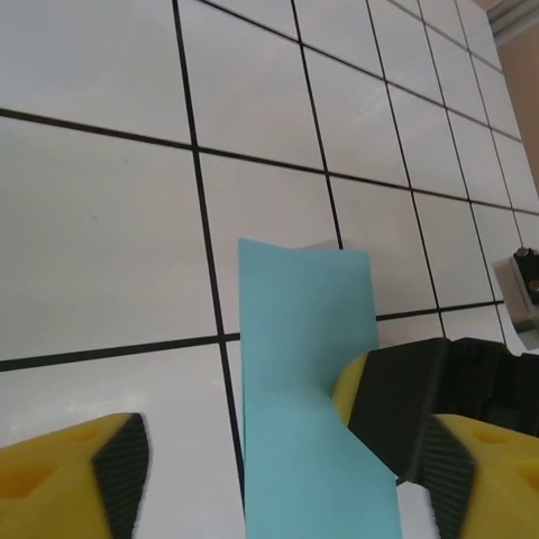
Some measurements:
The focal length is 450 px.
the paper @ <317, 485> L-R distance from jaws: Right by 1.8 centimeters
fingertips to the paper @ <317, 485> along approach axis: 8.8 centimeters
